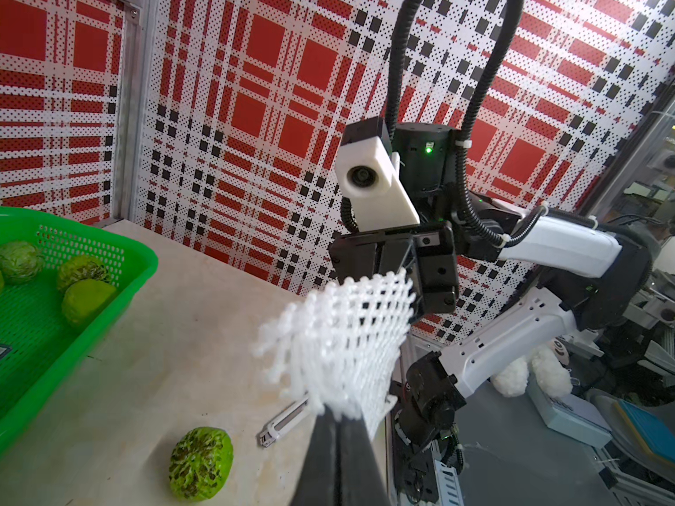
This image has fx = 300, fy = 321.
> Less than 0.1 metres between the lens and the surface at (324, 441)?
Yep.
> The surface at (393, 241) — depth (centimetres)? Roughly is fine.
It's roughly 23 centimetres from the lens.
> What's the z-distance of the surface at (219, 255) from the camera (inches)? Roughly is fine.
Looks like 32 inches.
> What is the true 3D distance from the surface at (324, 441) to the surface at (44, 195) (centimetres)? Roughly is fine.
Roughly 78 centimetres.
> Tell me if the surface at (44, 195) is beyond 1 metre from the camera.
Nope.
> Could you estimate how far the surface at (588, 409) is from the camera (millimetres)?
Looks like 748 millimetres.
